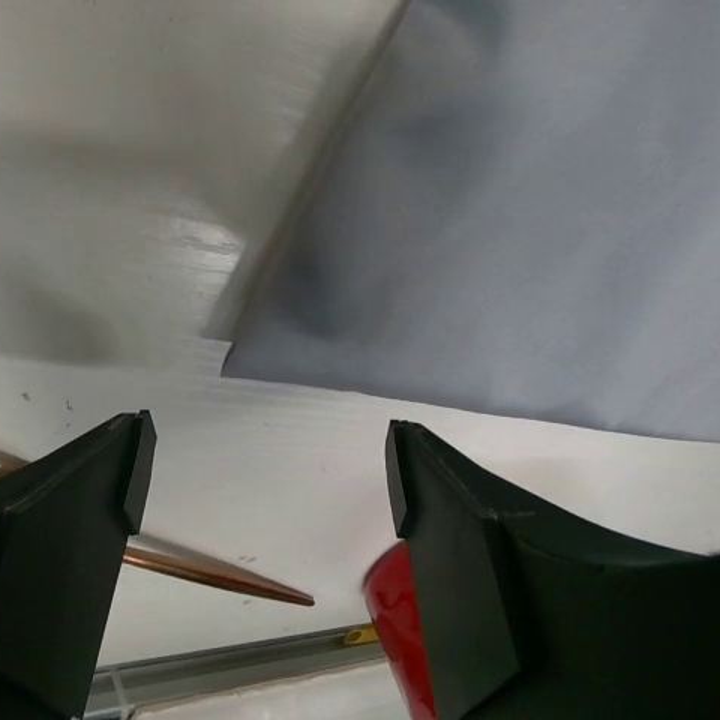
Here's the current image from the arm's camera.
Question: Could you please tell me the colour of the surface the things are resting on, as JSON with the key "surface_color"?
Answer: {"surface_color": "white"}

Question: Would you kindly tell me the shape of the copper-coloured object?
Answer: It is long and thin, narrowing towards one end.

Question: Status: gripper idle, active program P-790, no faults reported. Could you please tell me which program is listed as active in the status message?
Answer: Program P-790

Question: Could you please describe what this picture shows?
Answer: Between two dark gripper fingers, the photo shows a white surface with a grey sheet-like item, a thin copper-coloured object, and a glossy red object partly hidden behind one finger.

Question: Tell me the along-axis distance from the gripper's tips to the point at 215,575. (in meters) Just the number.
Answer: 0.006

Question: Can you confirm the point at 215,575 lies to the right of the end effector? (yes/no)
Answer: No

